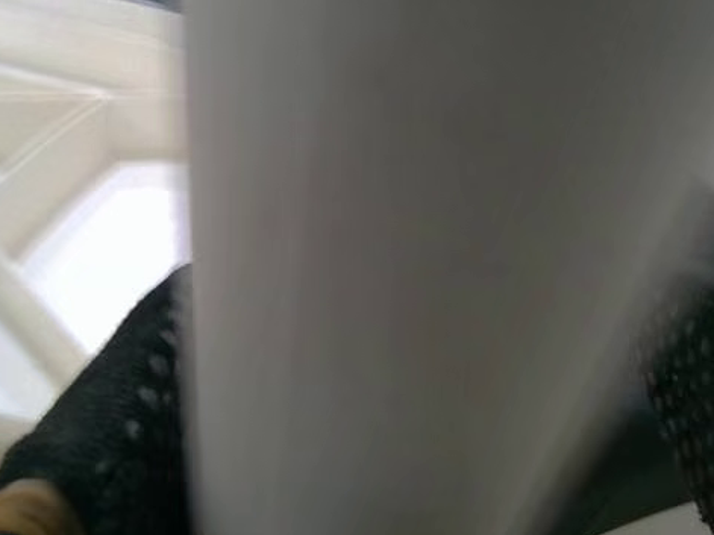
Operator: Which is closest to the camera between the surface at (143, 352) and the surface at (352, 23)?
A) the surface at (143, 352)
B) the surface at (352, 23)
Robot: B) the surface at (352, 23)
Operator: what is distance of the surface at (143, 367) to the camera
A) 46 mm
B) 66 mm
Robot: B) 66 mm
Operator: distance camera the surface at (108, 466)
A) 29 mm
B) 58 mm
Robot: B) 58 mm
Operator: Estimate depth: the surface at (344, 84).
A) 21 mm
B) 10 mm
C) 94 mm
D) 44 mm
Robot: D) 44 mm
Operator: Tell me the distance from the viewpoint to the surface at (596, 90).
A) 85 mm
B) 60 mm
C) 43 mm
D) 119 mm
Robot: C) 43 mm
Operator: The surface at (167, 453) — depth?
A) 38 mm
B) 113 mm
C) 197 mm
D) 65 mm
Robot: D) 65 mm
